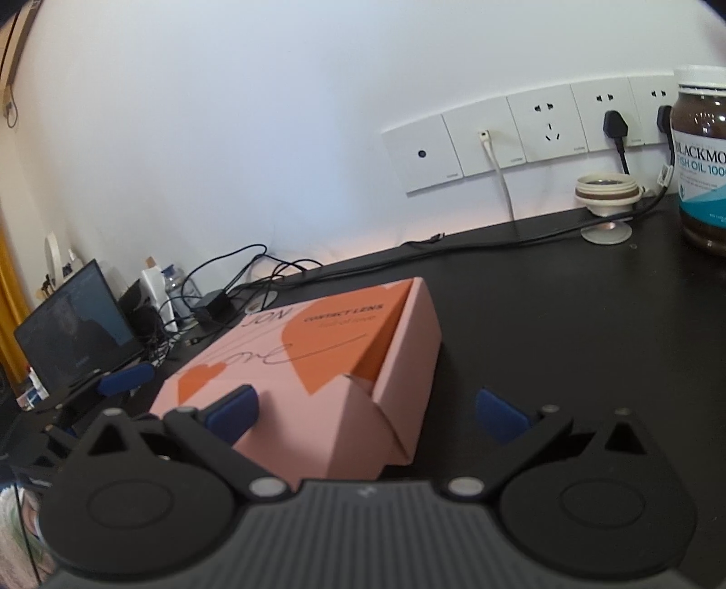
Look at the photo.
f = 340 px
Operator: Would you say the point at (522, 104) lies more than 6.6 inches from where the camera is? Yes or no?
Robot: yes
Operator: What's the depth of the point at (249, 360) in this frame?
Robot: about 7.2 inches
Operator: Judging by depth only, is the point at (158, 101) nearer to the viewer than the point at (398, 383)? Yes or no?
Robot: no
